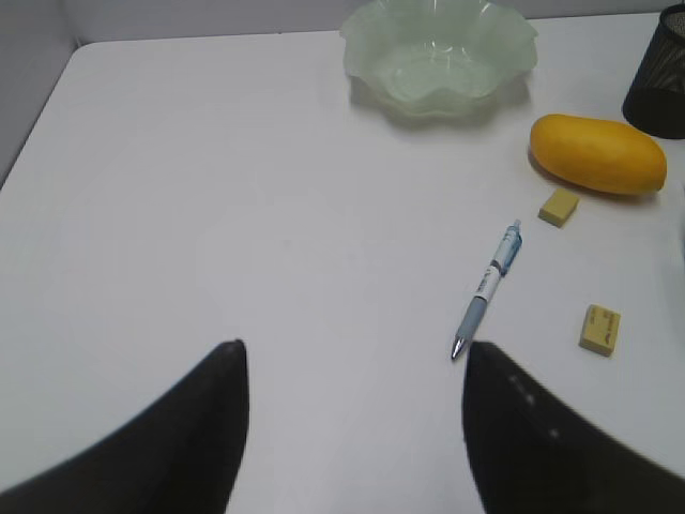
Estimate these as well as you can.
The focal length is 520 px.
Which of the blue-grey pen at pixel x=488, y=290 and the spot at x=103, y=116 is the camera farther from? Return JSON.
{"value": "spot at x=103, y=116"}
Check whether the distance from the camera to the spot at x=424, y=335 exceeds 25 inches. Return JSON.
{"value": false}
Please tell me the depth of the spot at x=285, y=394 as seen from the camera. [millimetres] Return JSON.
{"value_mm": 369}
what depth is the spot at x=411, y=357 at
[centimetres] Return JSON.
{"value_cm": 38.5}
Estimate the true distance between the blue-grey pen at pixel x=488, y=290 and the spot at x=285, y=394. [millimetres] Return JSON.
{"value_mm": 174}
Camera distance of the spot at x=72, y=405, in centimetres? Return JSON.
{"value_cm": 36.9}
